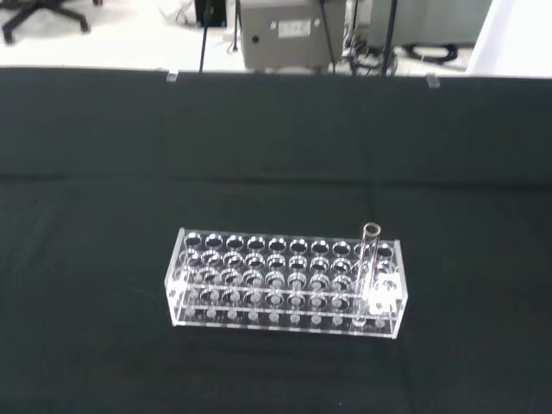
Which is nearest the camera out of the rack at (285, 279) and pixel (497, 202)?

the rack at (285, 279)

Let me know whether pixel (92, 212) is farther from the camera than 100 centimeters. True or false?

false

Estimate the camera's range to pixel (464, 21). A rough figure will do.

252 centimeters

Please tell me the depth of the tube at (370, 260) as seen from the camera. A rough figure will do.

53 centimeters

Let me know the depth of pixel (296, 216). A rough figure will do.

73 centimeters

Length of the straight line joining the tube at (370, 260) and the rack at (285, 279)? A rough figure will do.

11 centimeters

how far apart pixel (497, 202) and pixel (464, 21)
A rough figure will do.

204 centimeters

